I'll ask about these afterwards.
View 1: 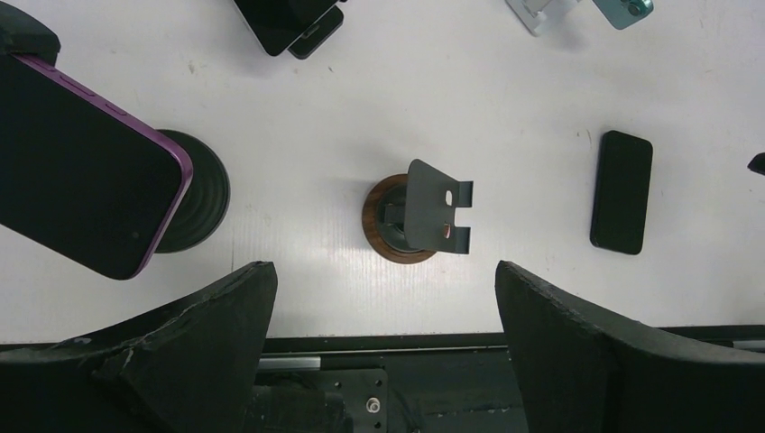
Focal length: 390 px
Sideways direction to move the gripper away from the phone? right
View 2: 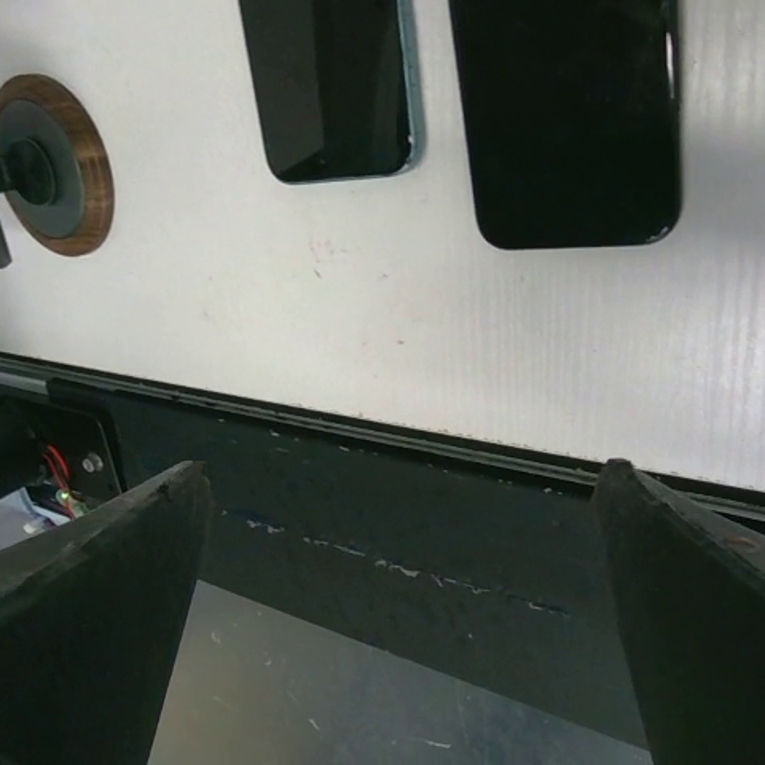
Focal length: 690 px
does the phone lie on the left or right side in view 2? right
